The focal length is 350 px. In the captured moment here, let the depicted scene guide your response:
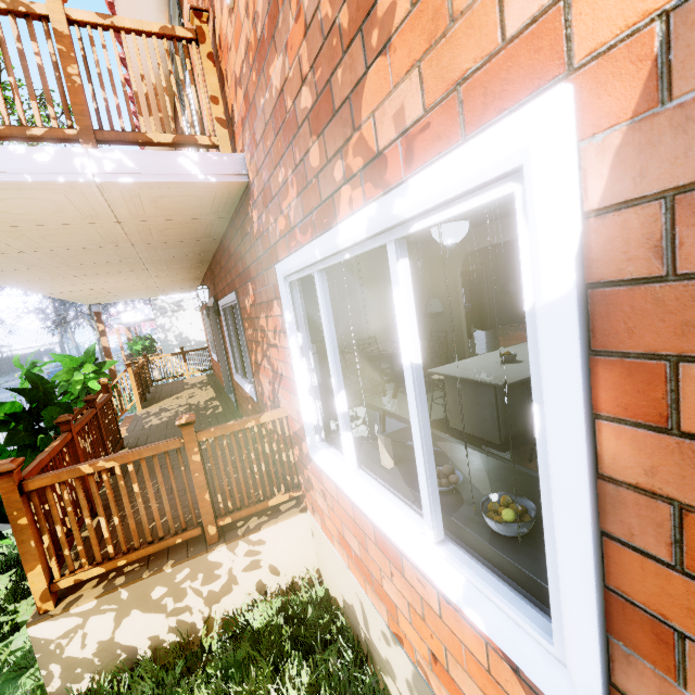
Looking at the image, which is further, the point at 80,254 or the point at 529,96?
the point at 80,254

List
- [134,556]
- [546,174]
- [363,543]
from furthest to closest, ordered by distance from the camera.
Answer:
[134,556]
[363,543]
[546,174]

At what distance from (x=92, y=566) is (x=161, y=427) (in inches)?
167

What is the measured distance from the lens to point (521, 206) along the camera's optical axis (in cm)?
74

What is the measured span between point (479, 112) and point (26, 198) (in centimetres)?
297

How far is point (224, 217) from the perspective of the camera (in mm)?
3543

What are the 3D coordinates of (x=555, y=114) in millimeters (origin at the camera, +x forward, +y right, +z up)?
(612, 366, 410)

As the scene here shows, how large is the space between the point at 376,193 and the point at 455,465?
1.38 meters

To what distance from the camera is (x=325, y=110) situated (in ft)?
4.59

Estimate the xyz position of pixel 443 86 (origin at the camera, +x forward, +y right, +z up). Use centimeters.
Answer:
(85, 24, 64)

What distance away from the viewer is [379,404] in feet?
18.9

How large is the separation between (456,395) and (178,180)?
131 inches

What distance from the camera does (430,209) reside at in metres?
0.97

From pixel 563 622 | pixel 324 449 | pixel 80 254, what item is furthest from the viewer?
pixel 80 254

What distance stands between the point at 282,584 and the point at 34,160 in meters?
3.64

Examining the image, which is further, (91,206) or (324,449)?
(91,206)

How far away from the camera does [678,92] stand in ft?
1.61

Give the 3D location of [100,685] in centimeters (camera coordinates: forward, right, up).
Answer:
(250, -178, -244)

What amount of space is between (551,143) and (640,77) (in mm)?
133

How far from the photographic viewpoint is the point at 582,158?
0.61m

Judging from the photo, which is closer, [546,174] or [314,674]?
[546,174]

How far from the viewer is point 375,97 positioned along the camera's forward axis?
110cm

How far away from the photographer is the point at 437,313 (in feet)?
27.7
